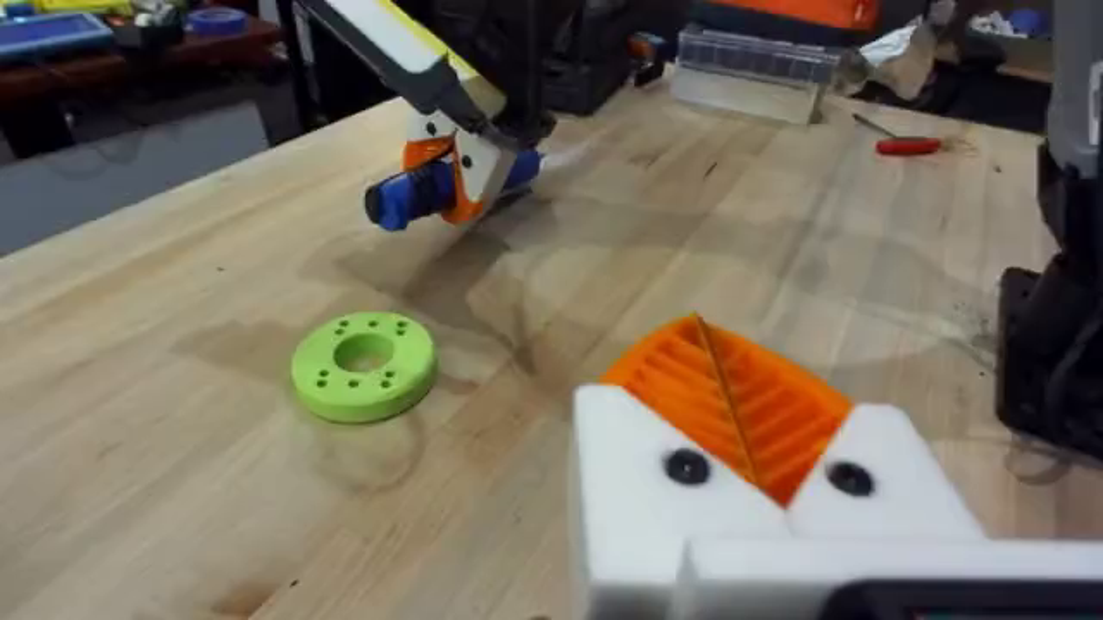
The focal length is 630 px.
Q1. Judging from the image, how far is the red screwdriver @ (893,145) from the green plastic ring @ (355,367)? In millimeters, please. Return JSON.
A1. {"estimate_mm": 653}

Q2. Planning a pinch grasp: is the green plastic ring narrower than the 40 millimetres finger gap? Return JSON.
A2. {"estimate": false}

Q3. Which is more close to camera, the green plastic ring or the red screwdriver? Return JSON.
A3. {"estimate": "green plastic ring"}

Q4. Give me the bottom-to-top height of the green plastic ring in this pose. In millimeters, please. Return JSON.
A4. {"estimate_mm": 20}

